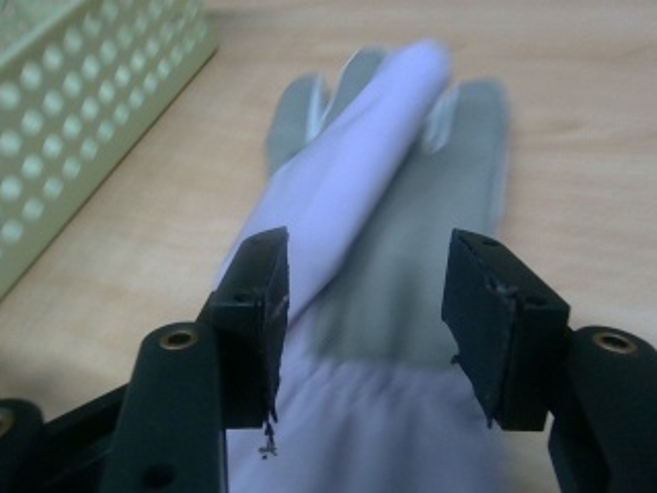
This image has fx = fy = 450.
> In this picture, how far from the camera is pixel (499, 136)? Reply in plain English.
In this image, the depth of pixel (499, 136) is roughly 19.5 cm.
> How far is pixel (265, 459) from me, looking through this camera? Reply in plain English.
From where the picture was taken, pixel (265, 459) is about 10.3 cm away.
> Of pixel (543, 175) and pixel (384, 206), which sits deeper in the scene? Reply in plain English.
Of the pair pixel (543, 175) and pixel (384, 206), the one farther out is pixel (543, 175).
> I'd like the distance from the camera to pixel (284, 298). Reply in plain English.
Pixel (284, 298) sits 9.2 cm from the camera.
> How far from the camera would you say pixel (95, 348) is? Reply in plain English.
Pixel (95, 348) has a depth from the camera of 19.2 cm.
> How much distance lies between pixel (95, 348) and pixel (284, 298), point to point? Reply in plain English.
Between pixel (95, 348) and pixel (284, 298), the distance is 14.0 cm.
> How far is pixel (584, 288) from where the picture was taken? Reply in plain English.
The depth at pixel (584, 288) is 16.7 cm.
